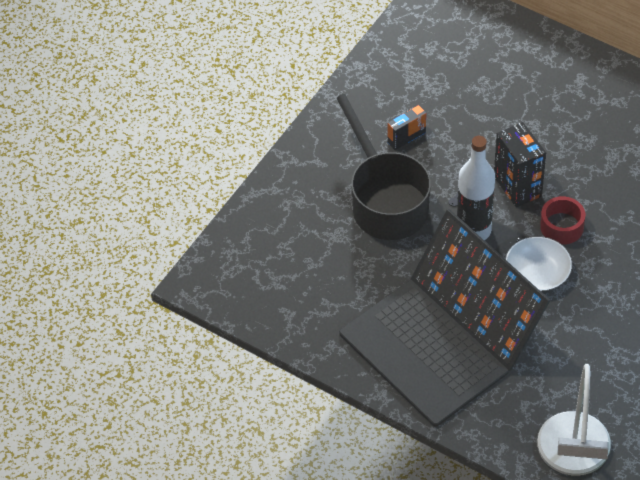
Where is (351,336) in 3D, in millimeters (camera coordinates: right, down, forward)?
(66, 202, 4850)

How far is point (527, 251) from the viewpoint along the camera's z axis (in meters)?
4.976

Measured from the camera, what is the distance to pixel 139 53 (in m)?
6.542

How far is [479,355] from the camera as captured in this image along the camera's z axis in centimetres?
481.5

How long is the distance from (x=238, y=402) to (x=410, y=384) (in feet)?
3.745

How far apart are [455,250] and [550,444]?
0.461 m

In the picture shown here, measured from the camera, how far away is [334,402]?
5839 mm

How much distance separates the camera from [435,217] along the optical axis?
16.558 feet

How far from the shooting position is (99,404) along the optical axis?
5847 mm

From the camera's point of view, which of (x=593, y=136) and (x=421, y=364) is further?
(x=593, y=136)

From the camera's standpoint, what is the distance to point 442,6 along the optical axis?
5.413 metres

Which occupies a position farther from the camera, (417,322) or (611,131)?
(611,131)

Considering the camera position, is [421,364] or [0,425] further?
[0,425]

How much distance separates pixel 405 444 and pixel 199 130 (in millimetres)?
1149

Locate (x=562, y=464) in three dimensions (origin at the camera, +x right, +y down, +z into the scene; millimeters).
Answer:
(486, 450, 4650)

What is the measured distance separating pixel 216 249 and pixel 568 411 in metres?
0.846

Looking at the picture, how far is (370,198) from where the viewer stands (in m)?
5.076
